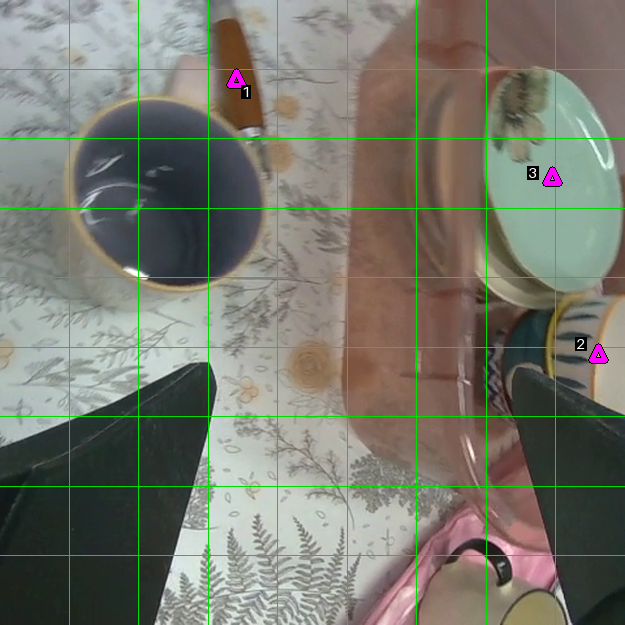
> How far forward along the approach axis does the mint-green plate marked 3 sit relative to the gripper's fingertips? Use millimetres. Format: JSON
{"answer_mm": 304}
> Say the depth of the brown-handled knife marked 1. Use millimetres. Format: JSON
{"answer_mm": 340}
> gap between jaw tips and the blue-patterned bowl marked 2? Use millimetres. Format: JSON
{"answer_mm": 262}
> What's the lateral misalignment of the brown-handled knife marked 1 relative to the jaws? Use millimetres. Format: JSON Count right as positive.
{"right_mm": -87}
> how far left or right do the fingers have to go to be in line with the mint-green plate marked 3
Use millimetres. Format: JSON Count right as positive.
{"right_mm": 165}
